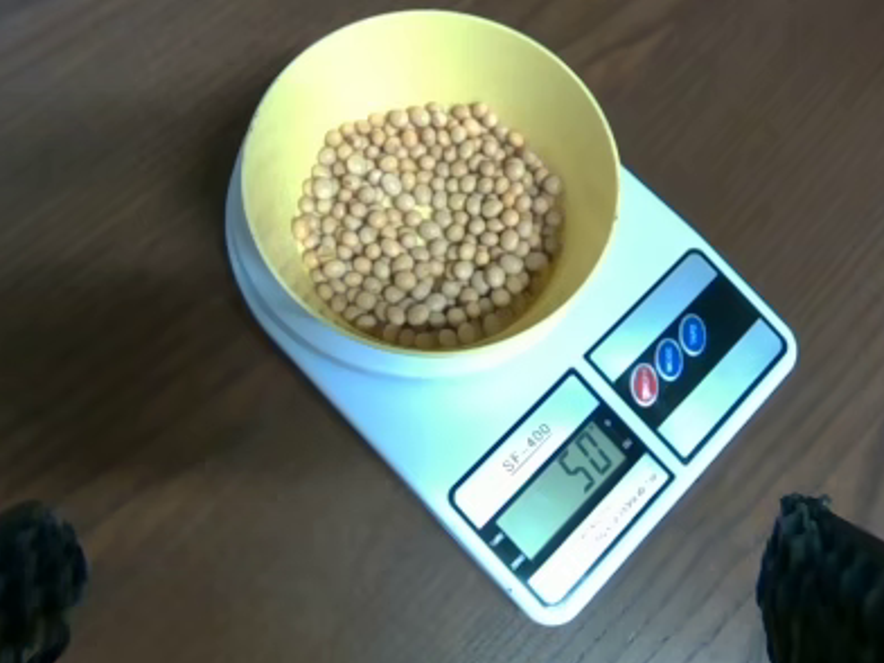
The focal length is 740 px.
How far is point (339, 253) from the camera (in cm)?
26.6
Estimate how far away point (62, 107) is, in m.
0.327
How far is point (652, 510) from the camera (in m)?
0.269
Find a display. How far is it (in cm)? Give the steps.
Position in the image: (580, 472)
Endpoints: (513, 539), (610, 439)
Apparent size = √((610 - 513)² + (539 - 439)²) = 139 px
Real size ≈ 5.2 cm
Distance = focal length × real size / apparent size = 740 × 5.2 / 139 = 27.7 cm
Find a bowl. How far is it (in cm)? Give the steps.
Position in the image: (409, 57)
Endpoints: (334, 327), (525, 36)
Apparent size = √((525 - 334)² + (327 - 36)²) = 348 px
Real size ≈ 12.2 cm
Distance = focal length × real size / apparent size = 740 × 12.2 / 348 = 25.9 cm
